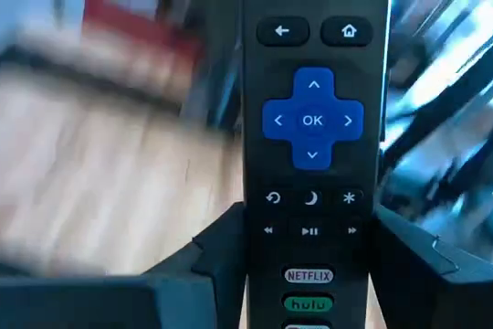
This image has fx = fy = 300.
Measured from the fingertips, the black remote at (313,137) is 0.039 metres away.
